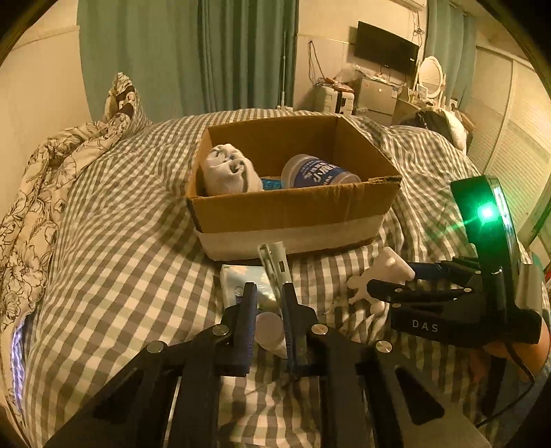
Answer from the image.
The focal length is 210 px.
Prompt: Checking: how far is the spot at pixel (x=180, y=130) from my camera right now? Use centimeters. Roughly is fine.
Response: 48cm

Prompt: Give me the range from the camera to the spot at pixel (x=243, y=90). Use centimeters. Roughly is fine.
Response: 179cm

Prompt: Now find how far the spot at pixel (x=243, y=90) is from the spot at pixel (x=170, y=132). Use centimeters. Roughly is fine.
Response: 177cm

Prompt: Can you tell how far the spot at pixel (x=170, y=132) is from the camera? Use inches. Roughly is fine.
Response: 19in

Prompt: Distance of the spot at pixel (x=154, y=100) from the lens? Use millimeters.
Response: 921mm

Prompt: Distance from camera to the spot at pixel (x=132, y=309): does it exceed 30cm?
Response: no

